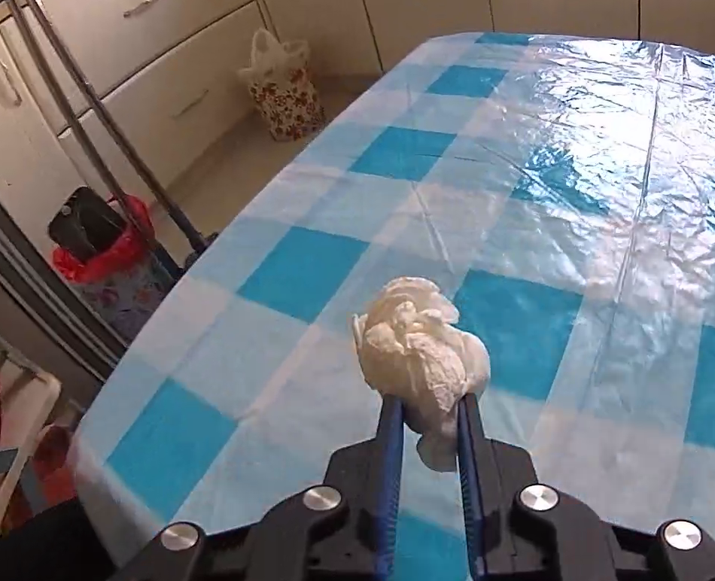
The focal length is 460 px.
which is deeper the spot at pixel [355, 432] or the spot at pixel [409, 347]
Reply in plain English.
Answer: In this photo, of the spot at pixel [355, 432] and the spot at pixel [409, 347], the more distant one is the spot at pixel [355, 432].
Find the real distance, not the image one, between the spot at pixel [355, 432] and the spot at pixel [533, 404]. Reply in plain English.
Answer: The spot at pixel [533, 404] lies at a distance from the spot at pixel [355, 432] of about 6.9 centimetres.
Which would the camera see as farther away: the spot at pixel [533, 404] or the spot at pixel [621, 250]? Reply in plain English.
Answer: In terms of distance to the camera, between the spot at pixel [533, 404] and the spot at pixel [621, 250] the larger belongs to the spot at pixel [621, 250].
